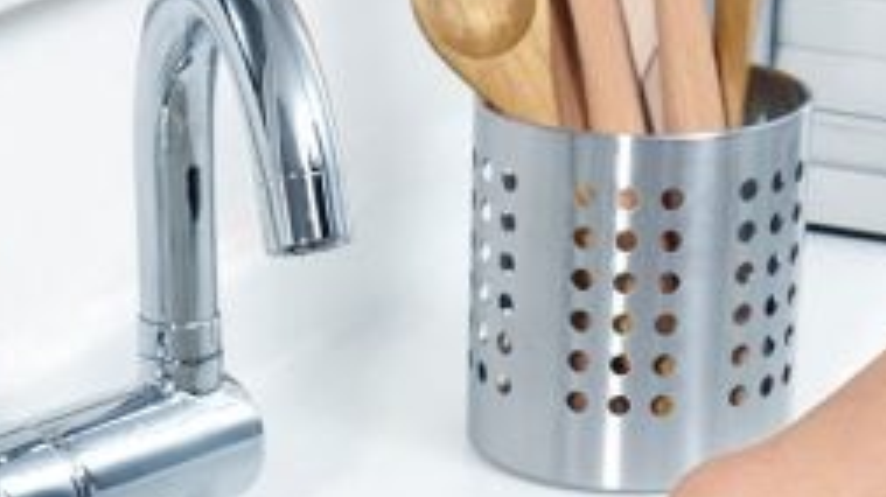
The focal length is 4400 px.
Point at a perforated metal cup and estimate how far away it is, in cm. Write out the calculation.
Location: (635, 292)
Opposite edges: (530, 474), (758, 71)
Apparent size = sqrt((758 - 530)**2 + (474 - 71)**2) = 463 px
Real size ~ 15.6 cm
Distance from the camera = focal length * real size / apparent size = 4400 * 15.6 / 463 = 148.3 cm
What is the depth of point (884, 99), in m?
1.722
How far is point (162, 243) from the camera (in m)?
1.330
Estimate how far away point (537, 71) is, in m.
1.460
